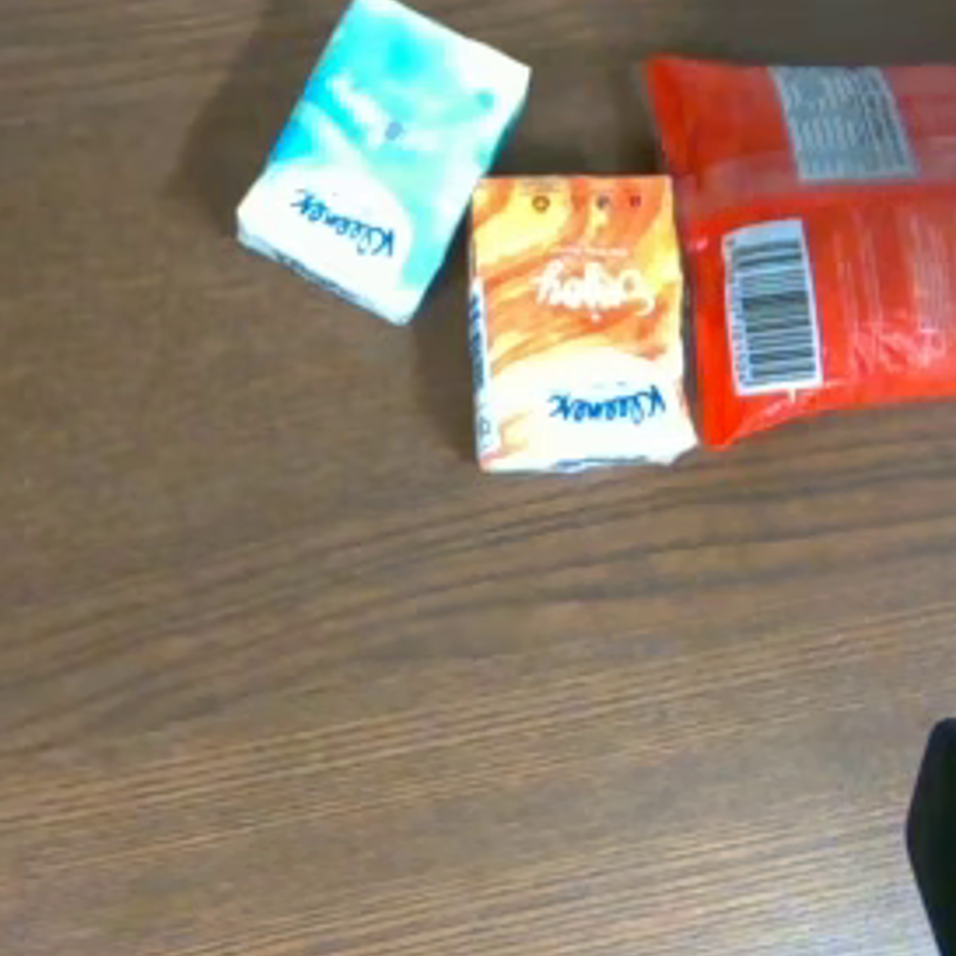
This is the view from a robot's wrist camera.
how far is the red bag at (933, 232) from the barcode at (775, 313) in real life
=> 4.8 centimetres.
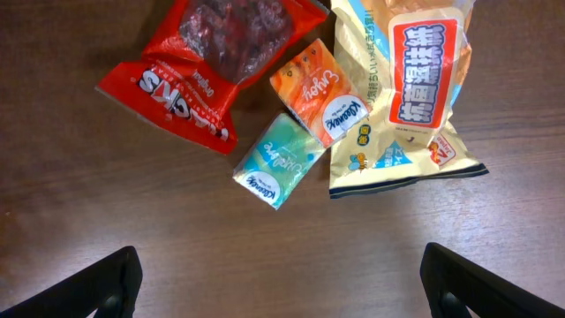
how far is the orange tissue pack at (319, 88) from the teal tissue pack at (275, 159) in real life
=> 6.9 centimetres.
